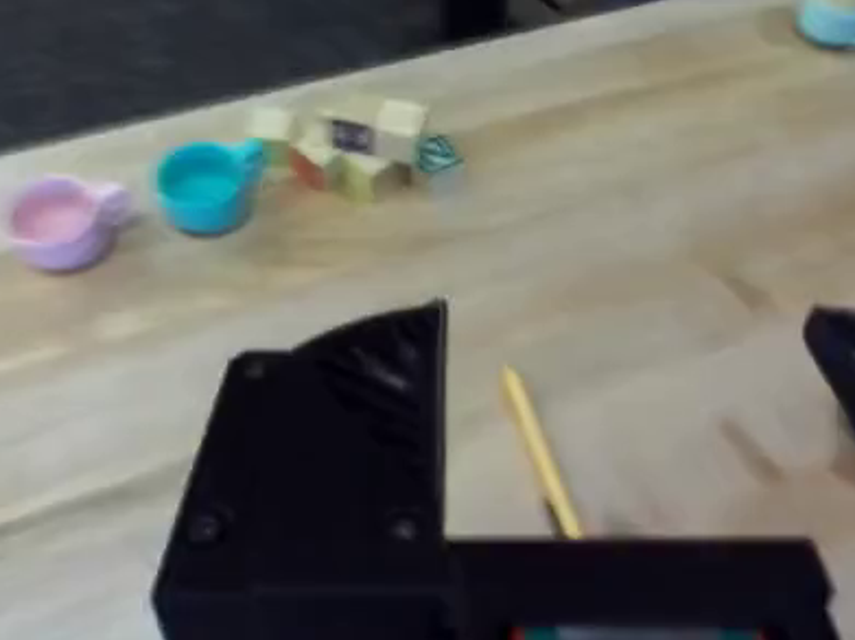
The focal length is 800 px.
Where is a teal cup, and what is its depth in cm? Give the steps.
Location: (208, 173)
Opposite edges: (158, 190), (257, 186)
Span in the image = √((257 - 158)² + (190 - 186)²) = 99 px
Actual span ≈ 6.3 cm
Depth = focal length · actual span / span in the image = 800 · 6.3 / 99 = 50.9 cm
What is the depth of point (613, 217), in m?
0.565
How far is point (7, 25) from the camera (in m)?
1.960
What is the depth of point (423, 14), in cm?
199.6
